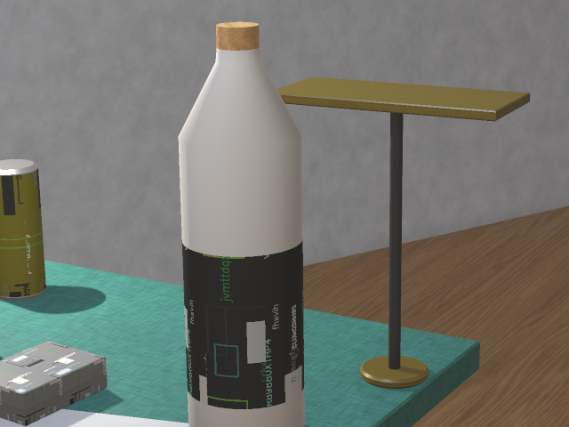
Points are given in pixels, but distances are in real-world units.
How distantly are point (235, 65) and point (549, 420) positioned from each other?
2176 mm

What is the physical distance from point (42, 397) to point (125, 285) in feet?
1.08

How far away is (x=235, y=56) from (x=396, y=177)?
8.27 inches

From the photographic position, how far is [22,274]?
1.30 meters

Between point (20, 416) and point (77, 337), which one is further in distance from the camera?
point (77, 337)

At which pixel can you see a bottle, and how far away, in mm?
(242, 245), 912 mm

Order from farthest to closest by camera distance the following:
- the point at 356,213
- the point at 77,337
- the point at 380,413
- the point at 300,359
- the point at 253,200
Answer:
the point at 356,213, the point at 77,337, the point at 380,413, the point at 300,359, the point at 253,200

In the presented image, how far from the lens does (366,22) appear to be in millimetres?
3955

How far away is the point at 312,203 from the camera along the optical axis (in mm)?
3984

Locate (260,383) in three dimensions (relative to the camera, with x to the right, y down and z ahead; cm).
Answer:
(-1.8, 12.2, 94.2)

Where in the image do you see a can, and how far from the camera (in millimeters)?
(20, 231), 1286 millimeters

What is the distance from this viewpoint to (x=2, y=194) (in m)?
1.27

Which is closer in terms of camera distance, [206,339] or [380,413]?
[206,339]

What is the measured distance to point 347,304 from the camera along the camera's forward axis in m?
3.67

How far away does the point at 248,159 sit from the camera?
0.90 m

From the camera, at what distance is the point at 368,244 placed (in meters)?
4.15

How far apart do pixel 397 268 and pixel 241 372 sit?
0.20 metres

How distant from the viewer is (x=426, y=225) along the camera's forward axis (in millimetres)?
4272

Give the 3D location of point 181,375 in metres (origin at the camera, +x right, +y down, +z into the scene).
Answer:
(-0.087, 0.138, 1.114)
